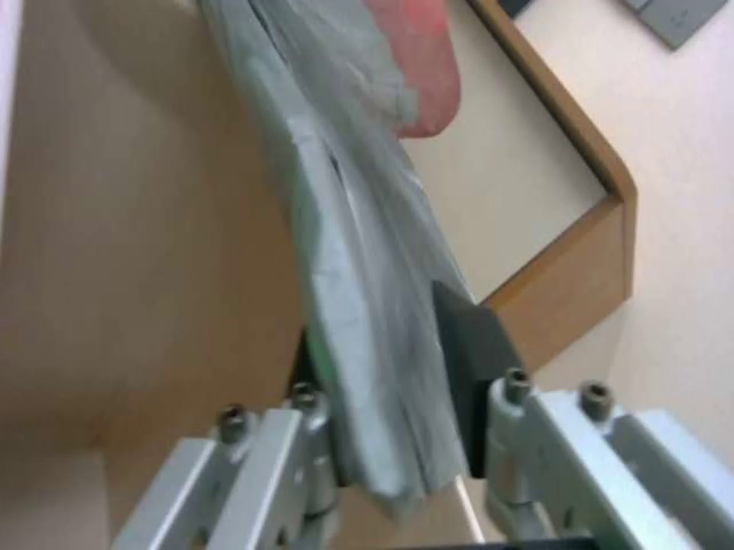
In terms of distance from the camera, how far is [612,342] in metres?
0.591

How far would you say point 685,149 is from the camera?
1.911ft

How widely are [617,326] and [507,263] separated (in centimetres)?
34.0

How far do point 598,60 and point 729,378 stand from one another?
1.474ft

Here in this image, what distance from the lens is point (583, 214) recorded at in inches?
13.74

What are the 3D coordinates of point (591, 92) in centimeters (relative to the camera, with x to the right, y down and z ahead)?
(41.5, -25.6, 67.9)

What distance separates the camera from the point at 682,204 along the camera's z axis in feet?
1.874

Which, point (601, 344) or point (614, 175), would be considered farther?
point (601, 344)

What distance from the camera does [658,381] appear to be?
54.9cm

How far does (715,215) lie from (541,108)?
377 millimetres

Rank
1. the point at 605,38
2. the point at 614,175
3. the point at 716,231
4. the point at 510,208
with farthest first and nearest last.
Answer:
the point at 605,38 > the point at 716,231 > the point at 510,208 > the point at 614,175

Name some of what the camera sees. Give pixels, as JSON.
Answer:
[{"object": "garbage bag", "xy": [368, 306]}]

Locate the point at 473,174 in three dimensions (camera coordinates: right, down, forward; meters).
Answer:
(0.121, -0.087, 0.421)

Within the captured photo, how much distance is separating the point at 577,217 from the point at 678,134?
407 mm

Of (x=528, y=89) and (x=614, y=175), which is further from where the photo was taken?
(x=528, y=89)

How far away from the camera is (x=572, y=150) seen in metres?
0.363

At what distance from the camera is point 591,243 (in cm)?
36.5

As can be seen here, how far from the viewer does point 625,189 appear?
0.328 meters
